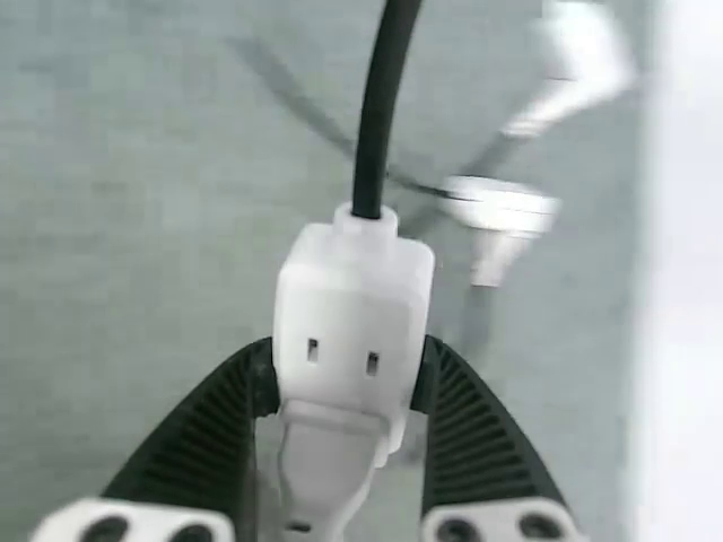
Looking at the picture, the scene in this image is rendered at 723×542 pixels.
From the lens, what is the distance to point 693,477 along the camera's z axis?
40.1 centimetres

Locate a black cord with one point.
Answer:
(379, 102)

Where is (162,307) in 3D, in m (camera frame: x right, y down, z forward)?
(-0.092, 0.016, 0.224)

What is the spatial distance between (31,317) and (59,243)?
0.03 meters

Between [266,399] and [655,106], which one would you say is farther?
[655,106]

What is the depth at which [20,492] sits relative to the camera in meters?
0.22

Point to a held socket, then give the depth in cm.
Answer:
[353,306], 10.8 cm

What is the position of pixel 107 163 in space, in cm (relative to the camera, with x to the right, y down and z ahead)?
(-10.3, -4.2, 19.9)

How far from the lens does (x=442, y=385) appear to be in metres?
0.11

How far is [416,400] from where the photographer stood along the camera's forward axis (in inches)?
4.86

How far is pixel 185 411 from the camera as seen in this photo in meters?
0.10

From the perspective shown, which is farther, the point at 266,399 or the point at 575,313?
the point at 575,313

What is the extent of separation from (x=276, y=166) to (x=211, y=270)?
55mm

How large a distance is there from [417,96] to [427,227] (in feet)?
0.22

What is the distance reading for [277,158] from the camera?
228mm

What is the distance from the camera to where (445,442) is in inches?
3.70

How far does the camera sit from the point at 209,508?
0.256 feet

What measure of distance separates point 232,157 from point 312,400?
0.14 meters

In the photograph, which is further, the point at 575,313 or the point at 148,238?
the point at 575,313
